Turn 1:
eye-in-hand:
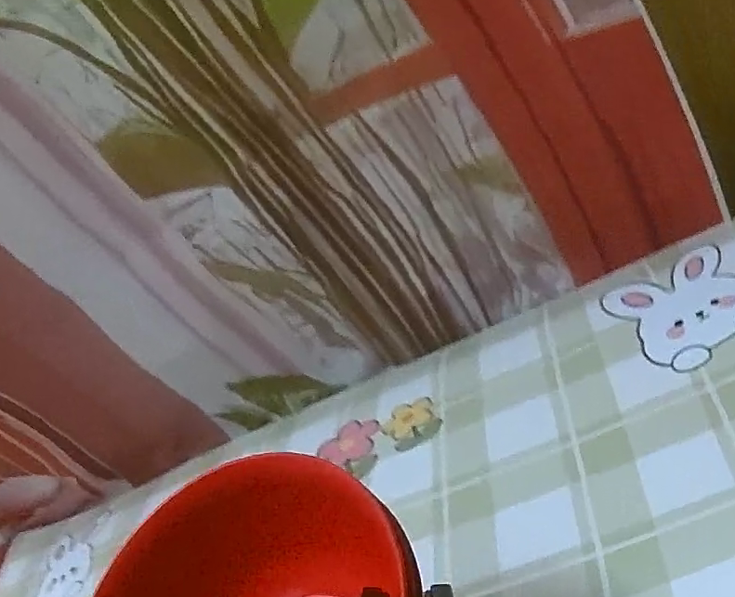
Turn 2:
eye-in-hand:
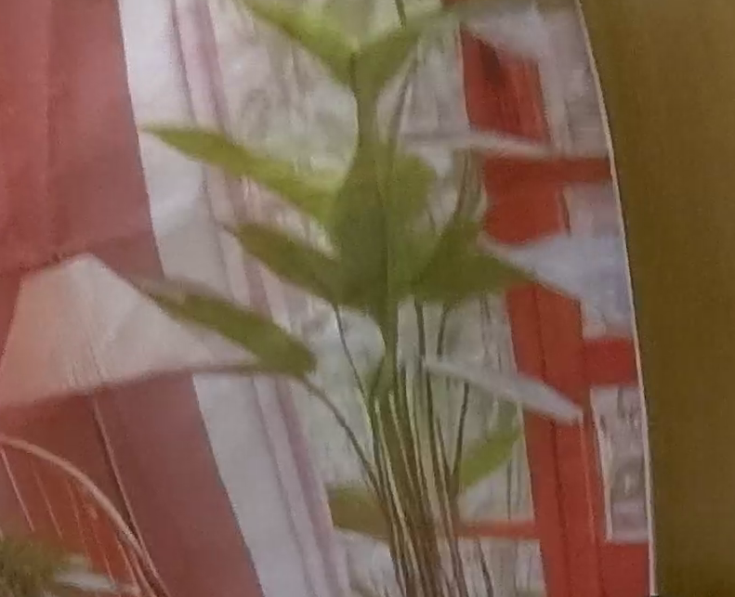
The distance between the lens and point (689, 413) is fifty-six centimetres.
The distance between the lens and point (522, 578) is sixty centimetres.
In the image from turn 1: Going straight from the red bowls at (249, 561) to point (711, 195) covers thirty-four centimetres.
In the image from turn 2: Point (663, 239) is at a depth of fifty-four centimetres.
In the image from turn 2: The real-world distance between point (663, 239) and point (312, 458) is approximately thirty-six centimetres.
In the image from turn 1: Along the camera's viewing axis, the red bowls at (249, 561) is twenty centimetres out.
